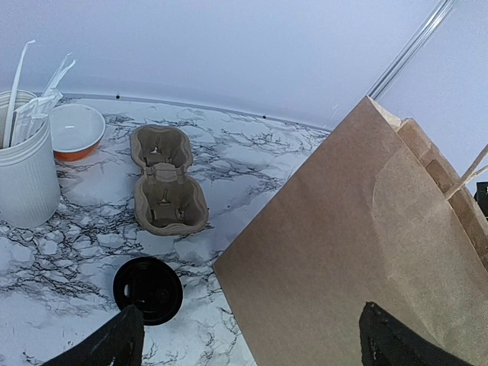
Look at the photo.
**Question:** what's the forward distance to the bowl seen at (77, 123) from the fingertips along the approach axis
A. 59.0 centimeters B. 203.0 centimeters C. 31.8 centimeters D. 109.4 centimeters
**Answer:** C

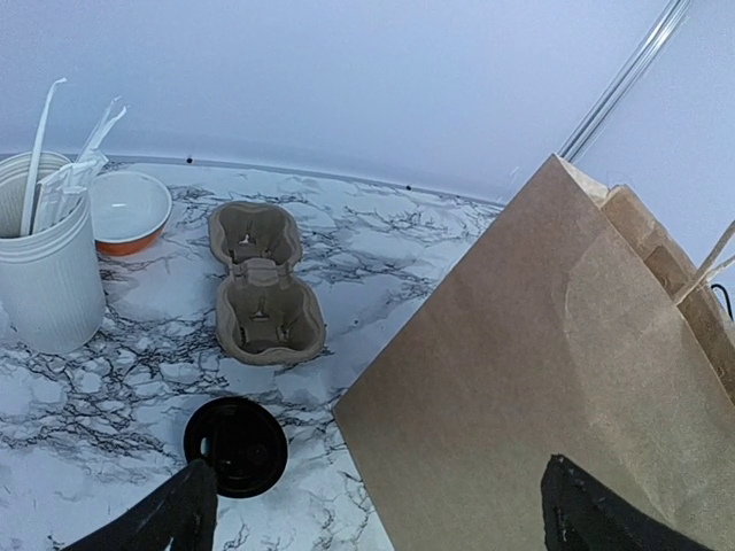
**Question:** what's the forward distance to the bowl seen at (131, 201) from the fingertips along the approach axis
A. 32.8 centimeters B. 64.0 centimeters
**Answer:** A

